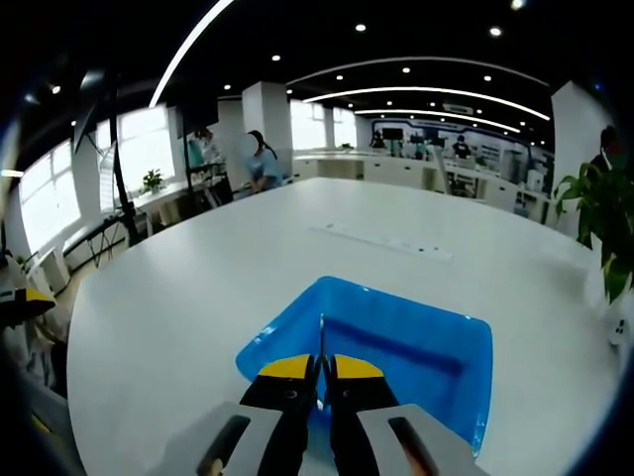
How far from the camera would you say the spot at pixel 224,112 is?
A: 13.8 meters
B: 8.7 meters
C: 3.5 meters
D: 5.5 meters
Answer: C
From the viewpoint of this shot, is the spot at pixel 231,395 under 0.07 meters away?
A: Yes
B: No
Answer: B
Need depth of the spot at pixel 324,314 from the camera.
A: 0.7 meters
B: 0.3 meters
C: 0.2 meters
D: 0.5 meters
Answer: C
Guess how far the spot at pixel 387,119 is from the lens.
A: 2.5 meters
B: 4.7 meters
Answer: B
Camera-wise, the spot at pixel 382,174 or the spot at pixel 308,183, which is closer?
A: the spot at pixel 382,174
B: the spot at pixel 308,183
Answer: B
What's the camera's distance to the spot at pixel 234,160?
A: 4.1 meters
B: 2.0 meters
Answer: A
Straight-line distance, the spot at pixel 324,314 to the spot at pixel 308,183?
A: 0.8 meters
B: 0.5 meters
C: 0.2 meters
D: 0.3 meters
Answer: A
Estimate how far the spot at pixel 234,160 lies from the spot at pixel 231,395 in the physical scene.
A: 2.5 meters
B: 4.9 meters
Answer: B
